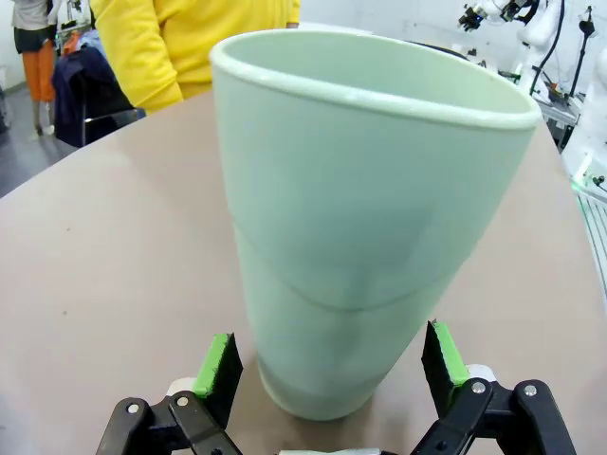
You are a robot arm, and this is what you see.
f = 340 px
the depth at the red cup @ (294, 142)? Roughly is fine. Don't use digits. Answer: no red cup in this image
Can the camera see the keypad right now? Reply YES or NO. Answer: NO
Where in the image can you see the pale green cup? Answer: (365, 218)
